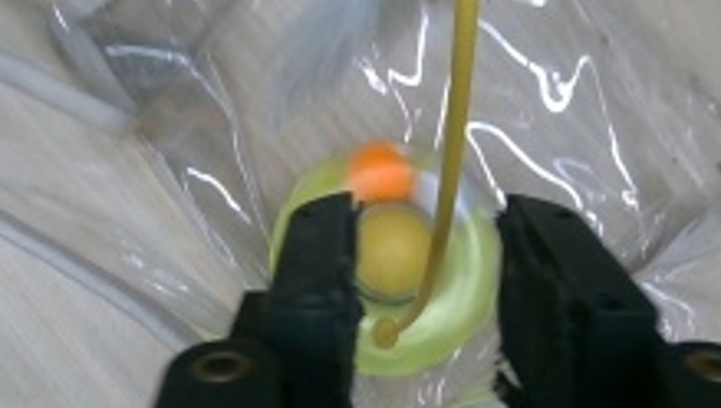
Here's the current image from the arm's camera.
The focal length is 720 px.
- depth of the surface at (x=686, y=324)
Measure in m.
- 0.325 m
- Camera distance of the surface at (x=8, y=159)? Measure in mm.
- 299 mm
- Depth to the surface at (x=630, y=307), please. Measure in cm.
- 7.5 cm
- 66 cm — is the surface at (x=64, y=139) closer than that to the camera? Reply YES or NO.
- YES
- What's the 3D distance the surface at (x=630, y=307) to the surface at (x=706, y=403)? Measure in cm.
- 1.3 cm
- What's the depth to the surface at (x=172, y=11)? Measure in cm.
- 30.6 cm
